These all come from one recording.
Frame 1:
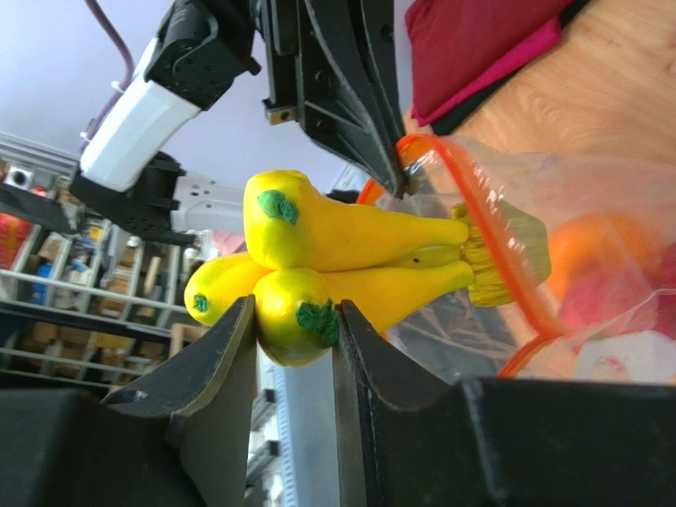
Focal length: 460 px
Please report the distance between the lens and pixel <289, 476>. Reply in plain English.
Roughly 81cm from the viewpoint.
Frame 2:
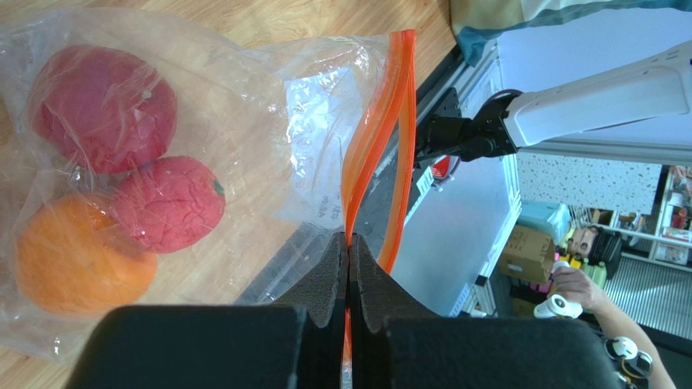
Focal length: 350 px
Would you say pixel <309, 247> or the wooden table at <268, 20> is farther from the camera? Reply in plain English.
Pixel <309, 247> is deeper.
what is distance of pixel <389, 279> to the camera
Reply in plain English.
Roughly 10cm from the viewpoint.
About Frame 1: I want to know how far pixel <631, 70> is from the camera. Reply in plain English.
Somewhere near 45cm.
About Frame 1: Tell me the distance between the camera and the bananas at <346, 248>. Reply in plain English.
Maybe 16cm.
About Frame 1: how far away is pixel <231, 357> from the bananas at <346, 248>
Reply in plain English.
Roughly 8cm in a straight line.
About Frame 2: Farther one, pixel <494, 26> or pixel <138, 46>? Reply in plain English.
Pixel <494, 26> is further away.
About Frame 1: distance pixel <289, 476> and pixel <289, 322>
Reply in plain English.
Roughly 78cm.
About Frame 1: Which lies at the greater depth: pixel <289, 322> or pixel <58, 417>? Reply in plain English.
It's pixel <289, 322>.
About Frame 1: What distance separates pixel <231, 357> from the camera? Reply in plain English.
Maybe 9cm.
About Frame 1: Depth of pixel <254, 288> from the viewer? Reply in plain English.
I'd say 15cm.
